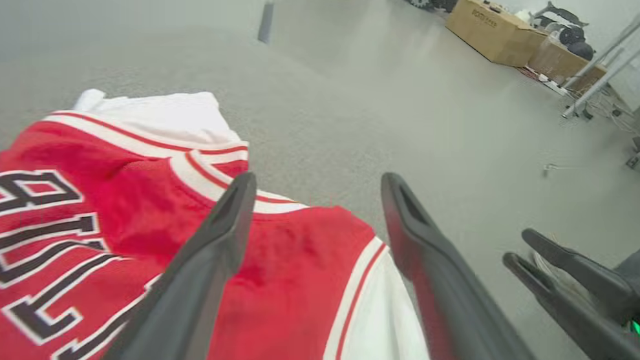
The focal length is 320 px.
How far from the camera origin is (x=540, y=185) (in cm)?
121.3

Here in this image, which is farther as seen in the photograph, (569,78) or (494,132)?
(569,78)

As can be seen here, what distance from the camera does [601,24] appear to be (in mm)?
2652

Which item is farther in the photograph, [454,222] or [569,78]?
[569,78]

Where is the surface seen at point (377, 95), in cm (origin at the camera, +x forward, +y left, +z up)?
(130.7, -23.8, 35.3)

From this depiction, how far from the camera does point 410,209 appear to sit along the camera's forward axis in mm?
92

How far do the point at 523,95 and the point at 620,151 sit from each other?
621 mm

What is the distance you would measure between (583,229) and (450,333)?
1353mm

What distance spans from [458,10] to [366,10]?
2.540 ft

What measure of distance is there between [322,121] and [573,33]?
9.721 ft

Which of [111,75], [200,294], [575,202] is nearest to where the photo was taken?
[200,294]

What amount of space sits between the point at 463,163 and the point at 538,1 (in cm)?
263.1

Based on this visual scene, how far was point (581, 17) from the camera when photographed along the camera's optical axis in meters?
2.672

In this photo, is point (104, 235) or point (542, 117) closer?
point (104, 235)

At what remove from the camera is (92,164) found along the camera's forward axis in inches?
7.52

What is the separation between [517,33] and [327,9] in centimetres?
126.4

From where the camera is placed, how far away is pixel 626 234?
1.170 metres

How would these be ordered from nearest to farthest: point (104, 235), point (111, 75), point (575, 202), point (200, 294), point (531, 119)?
point (200, 294) < point (104, 235) < point (111, 75) < point (575, 202) < point (531, 119)

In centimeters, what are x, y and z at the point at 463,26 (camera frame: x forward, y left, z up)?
(228.9, -106.2, 113.1)

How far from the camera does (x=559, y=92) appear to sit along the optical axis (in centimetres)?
222.6

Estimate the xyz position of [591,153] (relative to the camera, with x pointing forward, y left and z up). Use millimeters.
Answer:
(1635, -1413, 137)

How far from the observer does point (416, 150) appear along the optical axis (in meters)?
0.414

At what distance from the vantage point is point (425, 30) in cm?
222.3
